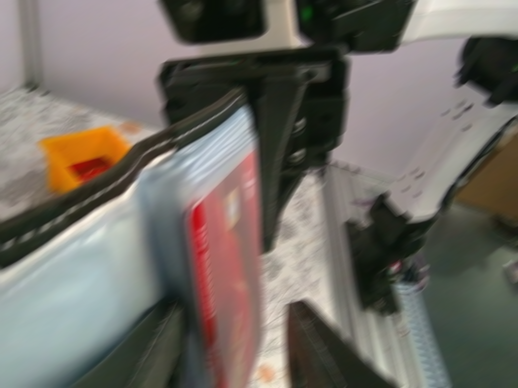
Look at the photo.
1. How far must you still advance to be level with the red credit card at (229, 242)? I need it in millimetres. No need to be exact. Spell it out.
Twelve millimetres
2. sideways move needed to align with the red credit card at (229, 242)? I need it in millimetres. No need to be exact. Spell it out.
Left by two millimetres
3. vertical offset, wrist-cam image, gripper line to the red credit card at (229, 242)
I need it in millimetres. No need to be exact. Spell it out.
Up by seventeen millimetres
